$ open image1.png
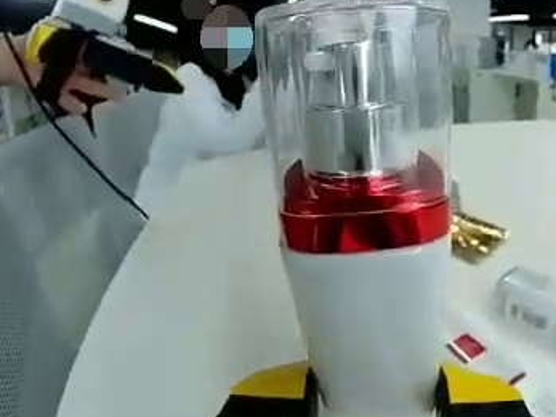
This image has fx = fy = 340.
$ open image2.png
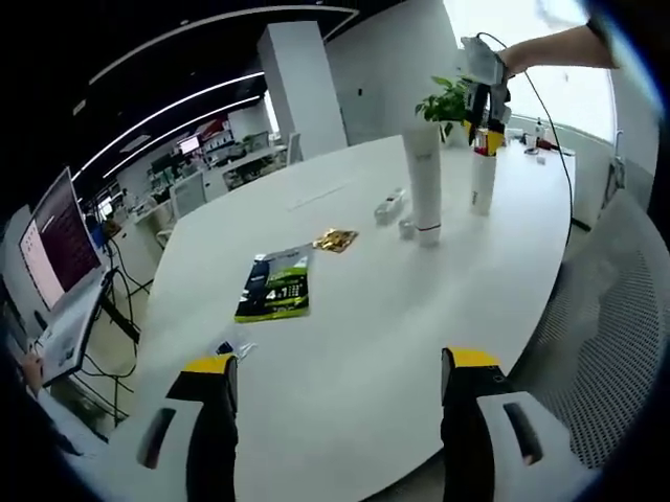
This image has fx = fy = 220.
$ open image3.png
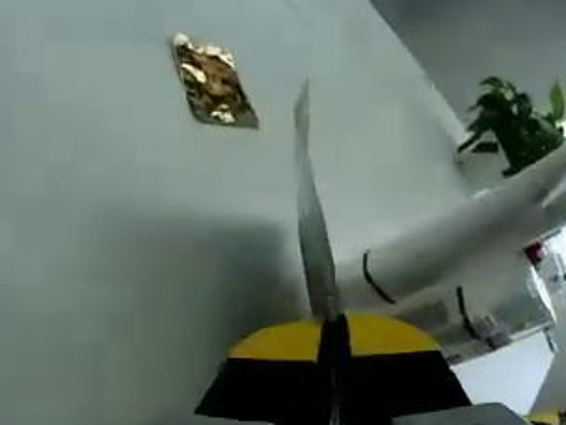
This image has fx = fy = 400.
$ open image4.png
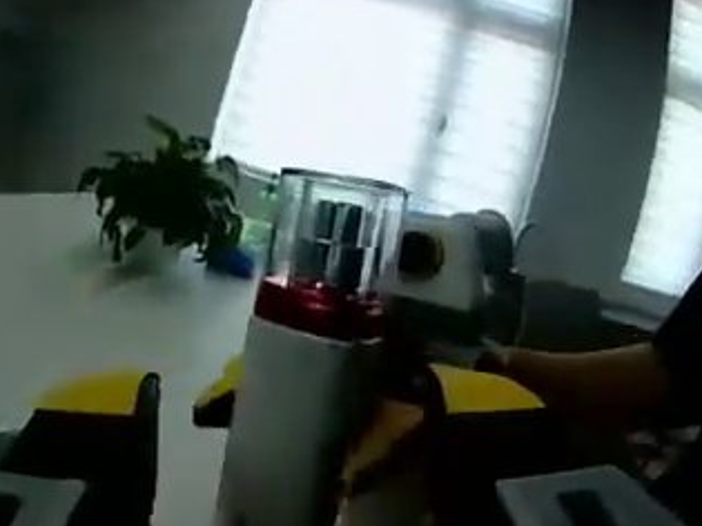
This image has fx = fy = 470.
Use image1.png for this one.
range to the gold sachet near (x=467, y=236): 265mm
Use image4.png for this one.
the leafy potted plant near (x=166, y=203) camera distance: 966mm
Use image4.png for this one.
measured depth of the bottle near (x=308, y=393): 143mm
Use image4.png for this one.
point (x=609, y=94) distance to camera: 2207mm
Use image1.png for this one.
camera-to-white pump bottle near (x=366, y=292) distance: 70mm
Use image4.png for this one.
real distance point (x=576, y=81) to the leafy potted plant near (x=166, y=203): 2225mm
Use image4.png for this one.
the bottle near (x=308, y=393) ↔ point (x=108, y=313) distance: 790mm
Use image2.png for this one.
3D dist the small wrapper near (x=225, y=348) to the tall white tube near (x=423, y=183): 350mm
